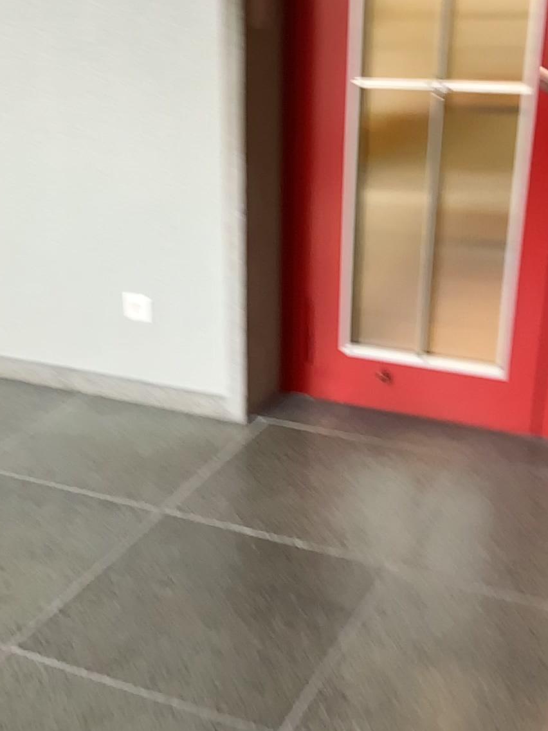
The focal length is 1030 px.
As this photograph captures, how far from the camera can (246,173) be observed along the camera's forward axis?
321cm

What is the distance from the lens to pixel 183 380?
3.53 meters

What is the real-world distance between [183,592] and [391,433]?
1113mm

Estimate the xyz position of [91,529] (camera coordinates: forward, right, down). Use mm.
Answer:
(2796, -499, 451)

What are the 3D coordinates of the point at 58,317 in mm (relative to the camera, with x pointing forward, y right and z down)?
(3678, -775, -172)

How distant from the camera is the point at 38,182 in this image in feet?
11.5

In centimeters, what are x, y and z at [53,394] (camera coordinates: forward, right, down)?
(364, -79, 10)

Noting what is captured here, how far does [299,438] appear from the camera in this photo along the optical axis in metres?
3.34

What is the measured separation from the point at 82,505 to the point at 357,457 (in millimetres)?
873

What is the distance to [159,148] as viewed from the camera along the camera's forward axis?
3.29 metres

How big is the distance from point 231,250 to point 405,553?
3.75 feet

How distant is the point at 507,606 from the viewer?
2475 mm

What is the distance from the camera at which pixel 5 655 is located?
2278mm

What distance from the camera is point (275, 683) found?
7.21 ft

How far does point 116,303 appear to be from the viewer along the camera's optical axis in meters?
3.55
